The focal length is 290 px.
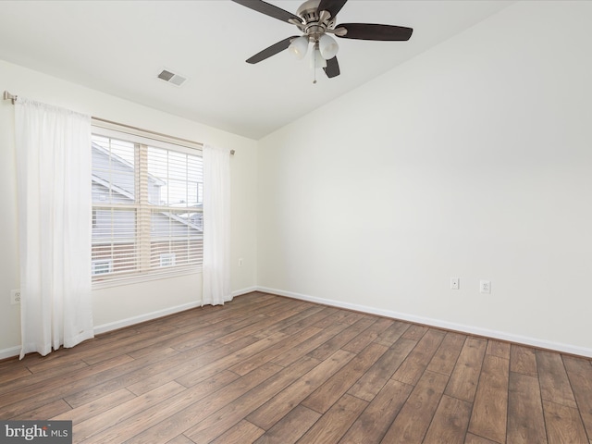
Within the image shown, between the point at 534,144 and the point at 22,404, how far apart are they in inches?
181

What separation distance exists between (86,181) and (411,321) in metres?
3.83

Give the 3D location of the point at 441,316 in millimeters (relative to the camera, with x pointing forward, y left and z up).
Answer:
(3254, -1642, -1068)

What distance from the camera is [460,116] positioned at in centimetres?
315

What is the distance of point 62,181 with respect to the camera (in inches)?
106

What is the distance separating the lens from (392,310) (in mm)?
3576

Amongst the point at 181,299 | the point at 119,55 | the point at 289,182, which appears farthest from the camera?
the point at 289,182

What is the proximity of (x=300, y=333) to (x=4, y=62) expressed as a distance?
3.63 metres

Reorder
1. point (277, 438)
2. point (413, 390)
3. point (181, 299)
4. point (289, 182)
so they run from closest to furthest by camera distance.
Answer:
1. point (277, 438)
2. point (413, 390)
3. point (181, 299)
4. point (289, 182)

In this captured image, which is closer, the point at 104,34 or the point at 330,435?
the point at 330,435

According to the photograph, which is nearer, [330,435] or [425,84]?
[330,435]

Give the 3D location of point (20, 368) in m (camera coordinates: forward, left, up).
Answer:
(2.33, 2.22, -1.18)

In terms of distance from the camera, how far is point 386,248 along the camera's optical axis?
3621mm

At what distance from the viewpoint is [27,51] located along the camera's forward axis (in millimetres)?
2373

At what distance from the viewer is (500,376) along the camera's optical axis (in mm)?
2254

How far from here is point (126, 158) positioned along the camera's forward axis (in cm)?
328

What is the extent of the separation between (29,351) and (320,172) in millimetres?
3715

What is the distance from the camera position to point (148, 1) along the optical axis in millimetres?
2182

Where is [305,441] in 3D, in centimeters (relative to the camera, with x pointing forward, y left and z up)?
(157, -5, -119)

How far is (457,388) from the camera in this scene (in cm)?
208

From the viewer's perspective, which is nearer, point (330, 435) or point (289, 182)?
point (330, 435)

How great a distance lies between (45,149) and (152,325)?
6.83 feet

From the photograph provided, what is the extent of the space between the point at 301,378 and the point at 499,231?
2435 mm
